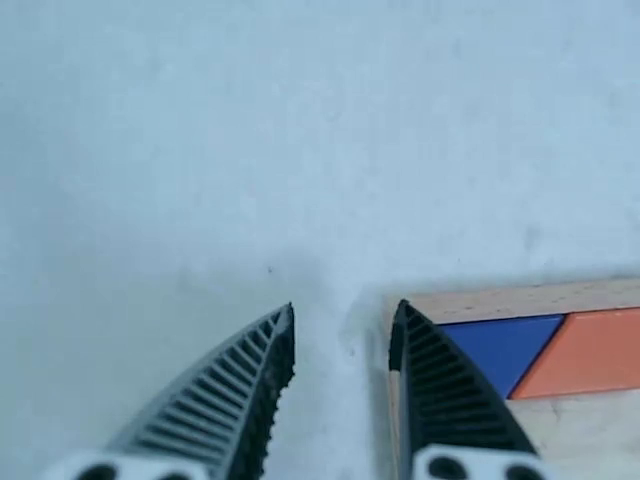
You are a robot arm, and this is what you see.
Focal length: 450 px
Which is nearest the camera out of the spot at column 202, row 385 and the spot at column 282, row 195? -> spot at column 202, row 385
How far is the spot at column 358, row 179 from where the picture was taken (inches)? Digits only. -> 6.4
How far is the spot at column 358, row 179 away from the spot at column 202, row 385 (inches)? Digits only. -> 3.7
In this picture, how far from the camera is the spot at column 149, row 114 (inches)? Digits only. -> 6.6
I need to know: is the spot at column 265, row 173 over 3 in from the camera? -> yes
